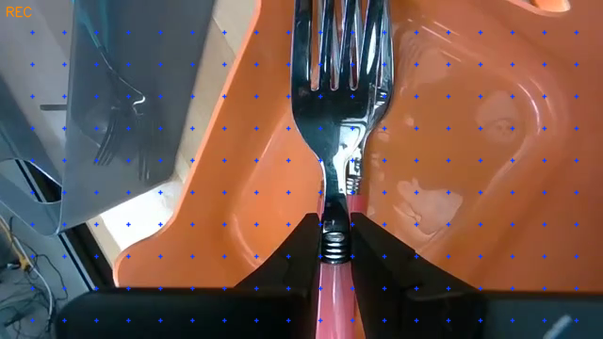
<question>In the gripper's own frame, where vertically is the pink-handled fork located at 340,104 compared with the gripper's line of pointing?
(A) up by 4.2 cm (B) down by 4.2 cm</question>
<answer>(A) up by 4.2 cm</answer>
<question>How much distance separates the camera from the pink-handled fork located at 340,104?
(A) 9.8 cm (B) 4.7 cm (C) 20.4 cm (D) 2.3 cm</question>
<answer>(A) 9.8 cm</answer>
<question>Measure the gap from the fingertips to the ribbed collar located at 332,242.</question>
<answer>1.3 cm</answer>
